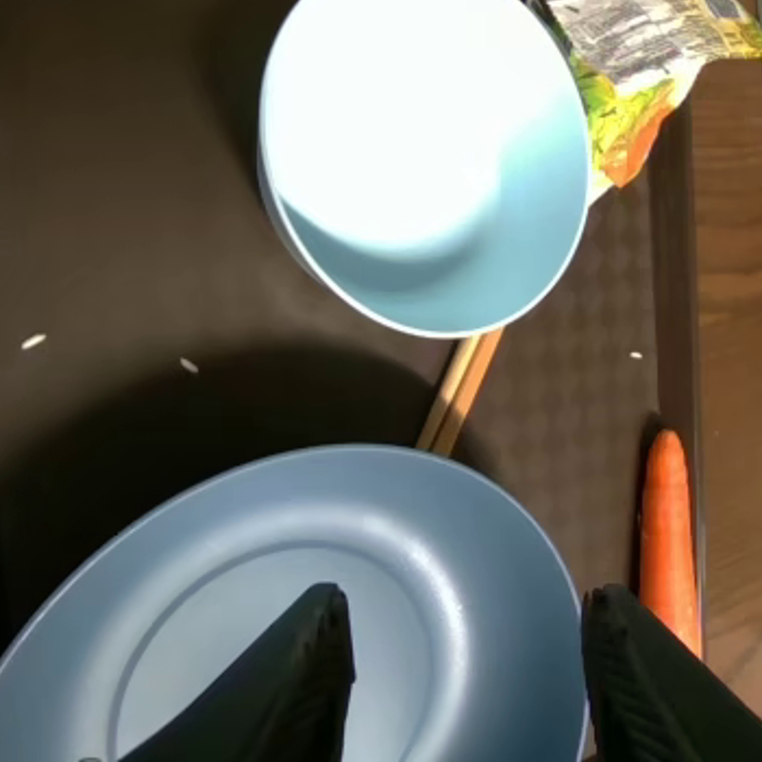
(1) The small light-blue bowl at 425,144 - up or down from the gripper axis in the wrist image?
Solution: up
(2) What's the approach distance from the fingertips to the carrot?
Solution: approx. 199 mm
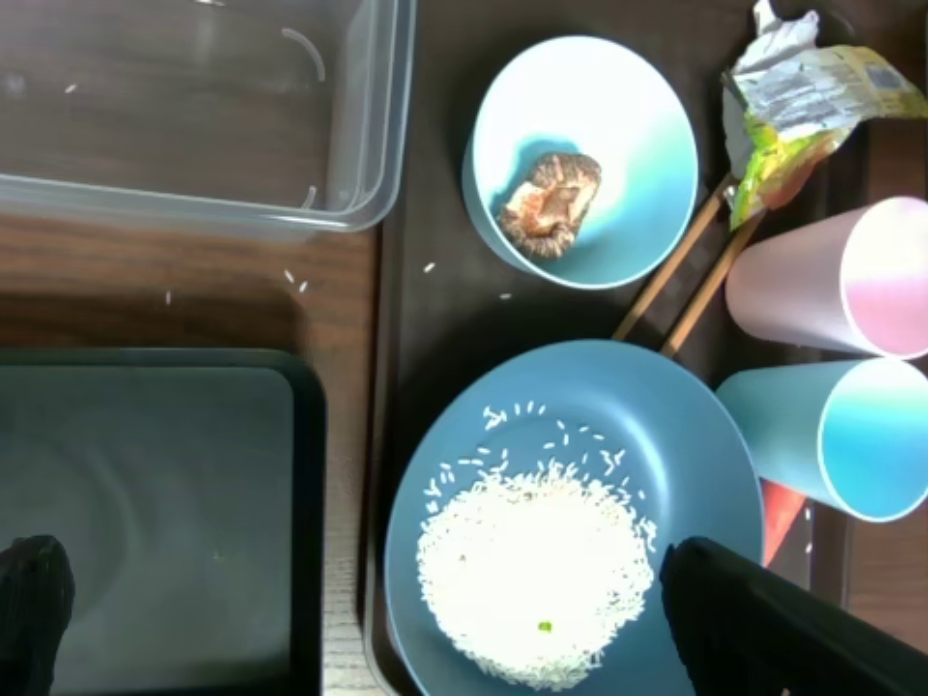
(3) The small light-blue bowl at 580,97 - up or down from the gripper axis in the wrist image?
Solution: up
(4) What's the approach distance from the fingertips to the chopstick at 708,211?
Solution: approx. 289 mm
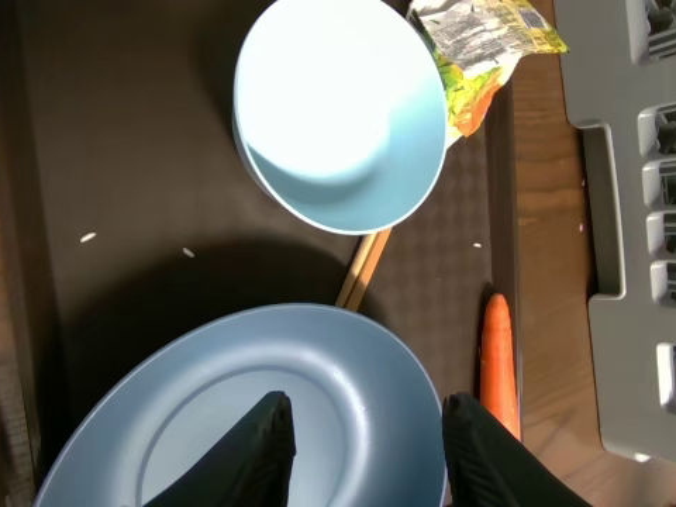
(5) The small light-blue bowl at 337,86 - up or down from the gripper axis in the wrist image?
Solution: up
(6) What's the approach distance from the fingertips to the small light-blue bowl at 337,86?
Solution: approx. 209 mm
